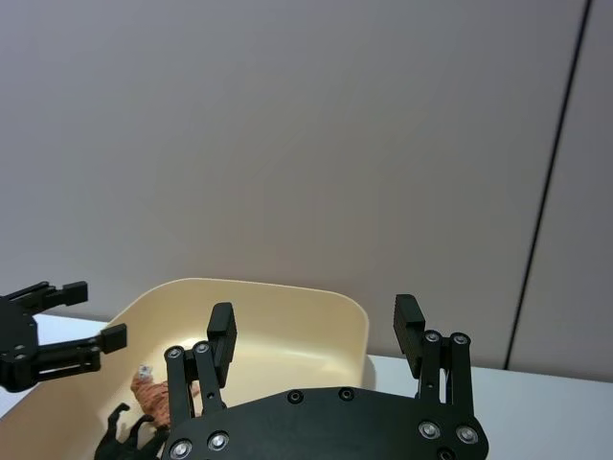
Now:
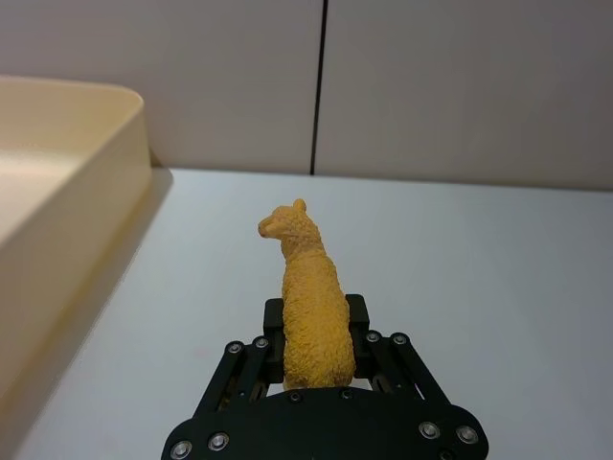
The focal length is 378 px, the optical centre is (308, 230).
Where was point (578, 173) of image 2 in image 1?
out of view
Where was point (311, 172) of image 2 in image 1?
[505, 367]
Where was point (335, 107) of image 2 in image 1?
[537, 313]
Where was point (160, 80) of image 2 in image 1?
[369, 285]
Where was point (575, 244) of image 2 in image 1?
out of view
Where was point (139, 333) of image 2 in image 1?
out of view
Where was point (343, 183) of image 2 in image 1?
[544, 385]
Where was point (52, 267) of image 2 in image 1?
out of view
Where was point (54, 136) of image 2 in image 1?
[274, 328]
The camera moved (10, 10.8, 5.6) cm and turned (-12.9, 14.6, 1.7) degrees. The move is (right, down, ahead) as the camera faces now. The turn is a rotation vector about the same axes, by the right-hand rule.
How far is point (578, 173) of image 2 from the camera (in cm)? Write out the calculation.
In image 1: out of view, so can't triangulate
Depth by eye ~ 42.1 cm
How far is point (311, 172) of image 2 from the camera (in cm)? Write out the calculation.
In image 1: (505, 367)
Lens distortion: small
Without the rotation = (505, 367) rotated by (12.9, -14.6, -1.7) degrees = (390, 265)
Parallax in y = 265 - 172 = 93 px
Pixels from centre = 265 - 230 = 35 px
Depth = (focal length * move down - pixels from centre * move ahead) / parallax = (378 * 10.8 - 35 * 5.6) / 93 = (4082.4 - 196) / 93 = 3886.4 / 93 = 41.8 cm
